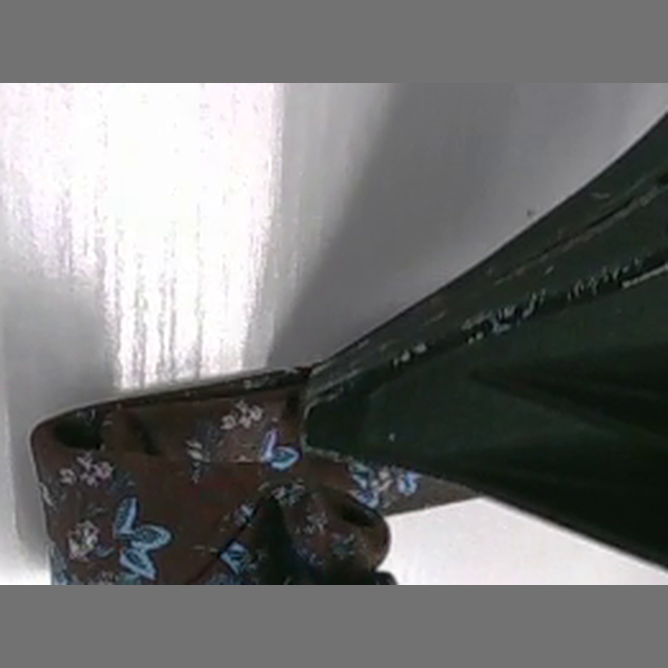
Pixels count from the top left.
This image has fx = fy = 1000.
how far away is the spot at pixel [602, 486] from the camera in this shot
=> 17.0 centimeters.
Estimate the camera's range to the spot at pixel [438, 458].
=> 17.7 centimeters.
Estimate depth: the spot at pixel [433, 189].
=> 19.1 centimeters.
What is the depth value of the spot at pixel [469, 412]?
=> 17.0 centimeters.
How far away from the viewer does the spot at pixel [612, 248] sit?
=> 15.4 centimeters.
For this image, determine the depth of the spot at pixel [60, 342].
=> 15.6 centimeters.
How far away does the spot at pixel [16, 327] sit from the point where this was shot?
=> 15.1 centimeters.
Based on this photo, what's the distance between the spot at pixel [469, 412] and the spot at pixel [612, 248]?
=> 3.6 centimeters.
